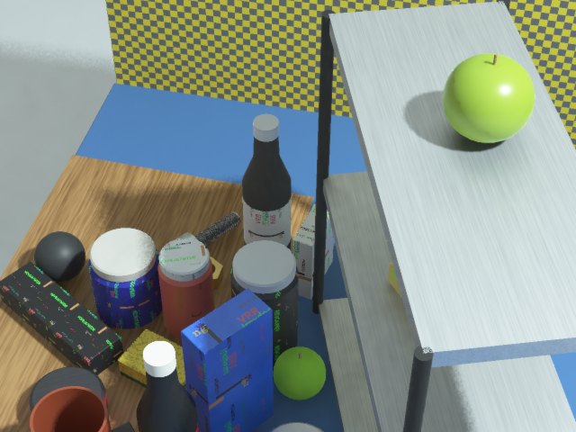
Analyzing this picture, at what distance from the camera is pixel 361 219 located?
114.7cm

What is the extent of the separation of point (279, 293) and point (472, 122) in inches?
15.67

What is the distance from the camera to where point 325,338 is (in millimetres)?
1306

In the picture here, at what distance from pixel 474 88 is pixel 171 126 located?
808mm

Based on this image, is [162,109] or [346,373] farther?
[162,109]

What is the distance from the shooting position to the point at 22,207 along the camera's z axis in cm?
243.8

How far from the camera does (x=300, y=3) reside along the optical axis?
154.4 centimetres

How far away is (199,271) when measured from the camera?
4.074 feet

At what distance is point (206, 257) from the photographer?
1252 mm

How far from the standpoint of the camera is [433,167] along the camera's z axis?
2.921 ft

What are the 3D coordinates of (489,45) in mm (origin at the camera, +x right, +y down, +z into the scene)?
(188, -159, 1011)

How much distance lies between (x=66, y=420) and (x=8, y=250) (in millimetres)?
1237

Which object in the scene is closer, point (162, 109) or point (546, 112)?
point (546, 112)

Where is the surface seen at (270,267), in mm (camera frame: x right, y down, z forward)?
(-20, 58, 1207)

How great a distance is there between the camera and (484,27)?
1031mm

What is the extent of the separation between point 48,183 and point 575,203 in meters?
1.812

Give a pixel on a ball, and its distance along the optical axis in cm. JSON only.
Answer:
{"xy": [60, 256], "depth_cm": 134.4}

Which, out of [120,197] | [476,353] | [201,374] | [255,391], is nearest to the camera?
[476,353]
